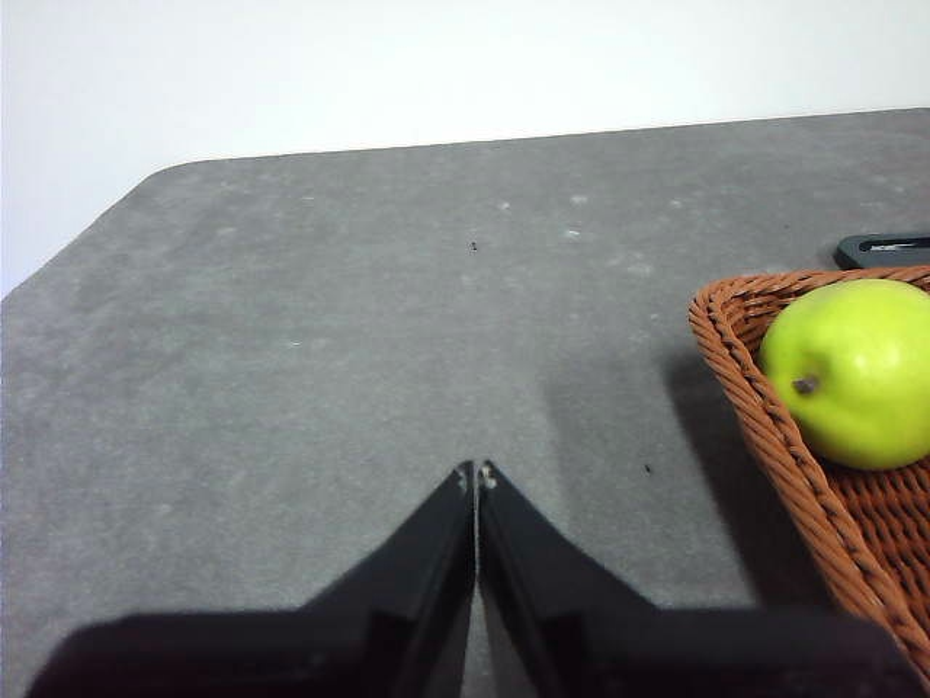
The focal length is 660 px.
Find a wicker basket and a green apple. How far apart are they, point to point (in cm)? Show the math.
Wicker basket: pixel (869, 512), depth ≈ 24.9 cm
Green apple: pixel (844, 355), depth ≈ 23.3 cm
Offset in the image plane ≈ 6.2 cm
Depth offset = 24.9 − 23.3 = 1.6 cm
Straight-line distance = √(offset in the image plane² + depth offset²) = √(6.2² + 1.6²) = 6.4 cm
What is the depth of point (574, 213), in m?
0.553
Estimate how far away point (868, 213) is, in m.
0.514
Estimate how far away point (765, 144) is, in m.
0.665
